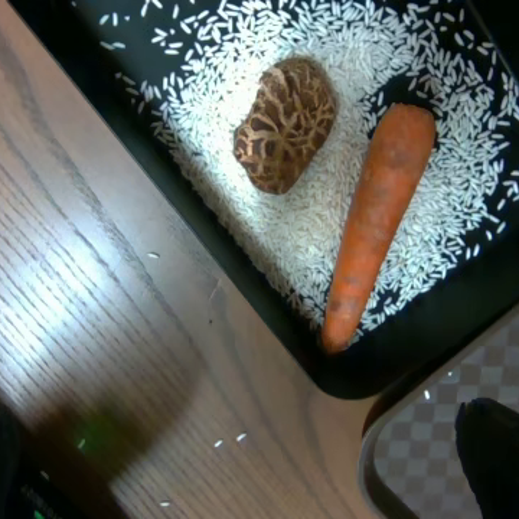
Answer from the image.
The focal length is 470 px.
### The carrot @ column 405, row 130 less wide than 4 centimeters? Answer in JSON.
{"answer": true}

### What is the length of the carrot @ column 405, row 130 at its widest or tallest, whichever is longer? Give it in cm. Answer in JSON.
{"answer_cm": 13.4}

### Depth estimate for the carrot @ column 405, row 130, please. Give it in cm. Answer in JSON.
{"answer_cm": 22.0}

